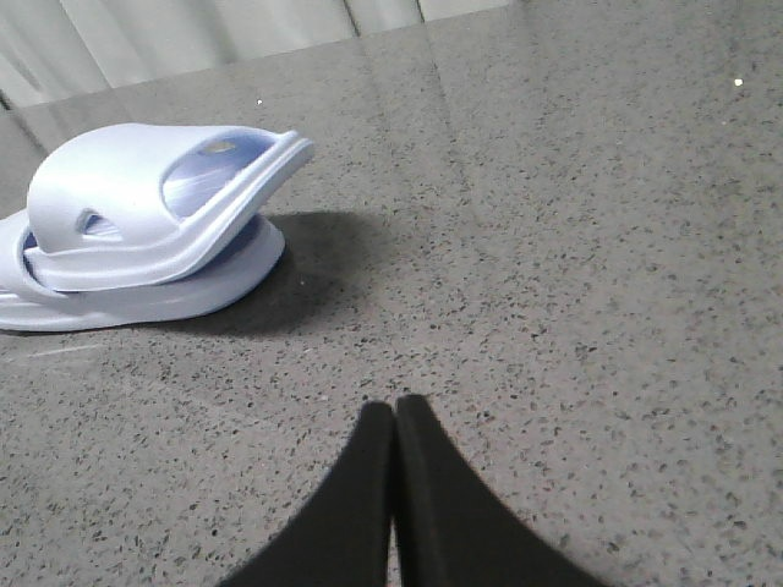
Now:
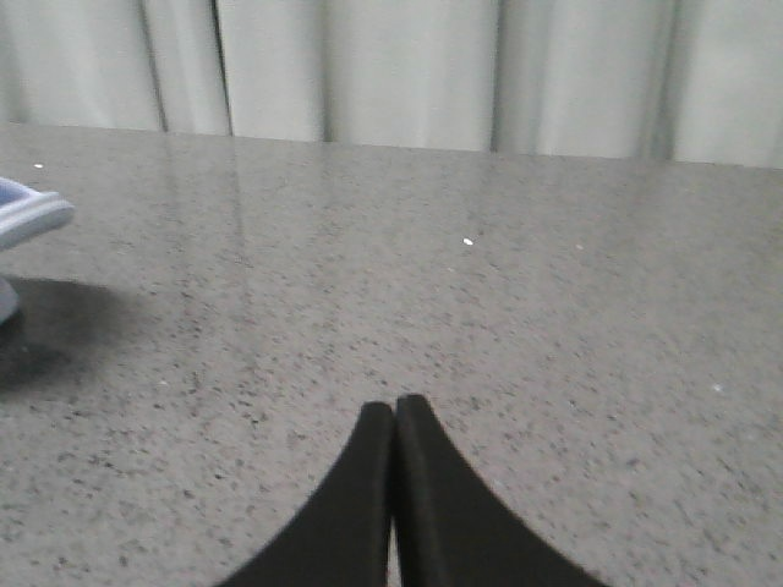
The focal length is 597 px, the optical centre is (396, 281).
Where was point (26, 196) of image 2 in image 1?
[274, 142]
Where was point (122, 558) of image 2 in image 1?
hidden
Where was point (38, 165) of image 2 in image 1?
[259, 101]
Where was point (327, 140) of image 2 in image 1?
out of view
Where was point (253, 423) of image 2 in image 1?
[534, 337]
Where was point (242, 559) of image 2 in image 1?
[563, 481]
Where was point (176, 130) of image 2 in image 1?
[369, 31]
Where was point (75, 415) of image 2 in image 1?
[362, 342]
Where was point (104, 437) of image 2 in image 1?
[394, 361]
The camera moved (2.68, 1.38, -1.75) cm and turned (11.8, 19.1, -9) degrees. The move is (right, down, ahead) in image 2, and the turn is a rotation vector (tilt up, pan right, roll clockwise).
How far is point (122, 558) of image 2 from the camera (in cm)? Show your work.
In image 1: hidden, so can't triangulate
Estimated depth ~ 19.5 cm
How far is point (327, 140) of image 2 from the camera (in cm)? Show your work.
In image 1: out of view, so can't triangulate
Estimated depth ~ 60.5 cm
